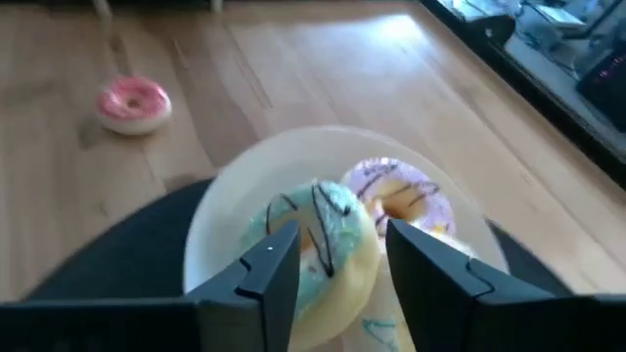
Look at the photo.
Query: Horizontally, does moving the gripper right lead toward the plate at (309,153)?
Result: No
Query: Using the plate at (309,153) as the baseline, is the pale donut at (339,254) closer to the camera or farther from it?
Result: closer
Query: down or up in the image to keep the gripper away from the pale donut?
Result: up
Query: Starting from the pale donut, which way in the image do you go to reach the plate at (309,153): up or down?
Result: up
